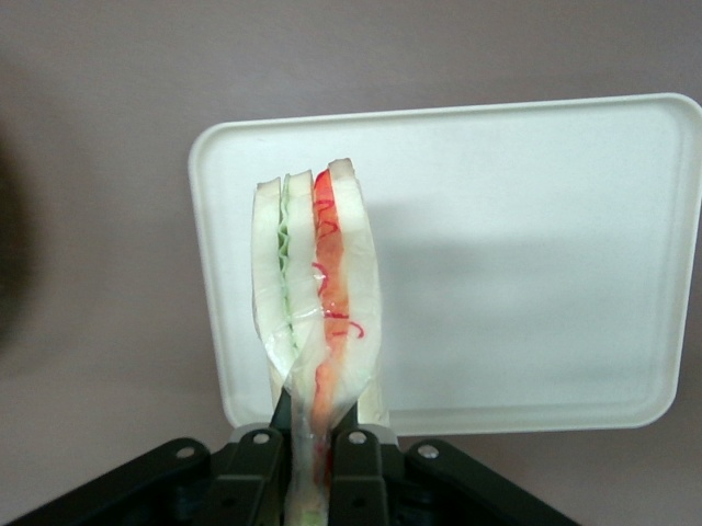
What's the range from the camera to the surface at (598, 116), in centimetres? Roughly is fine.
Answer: 31 centimetres.
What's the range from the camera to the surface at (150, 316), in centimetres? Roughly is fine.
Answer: 36 centimetres.
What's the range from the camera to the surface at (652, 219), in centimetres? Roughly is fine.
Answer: 33 centimetres.
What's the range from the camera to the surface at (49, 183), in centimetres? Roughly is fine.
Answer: 34 centimetres.
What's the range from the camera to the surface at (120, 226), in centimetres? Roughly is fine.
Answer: 35 centimetres.
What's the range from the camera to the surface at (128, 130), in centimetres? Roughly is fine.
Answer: 33 centimetres.
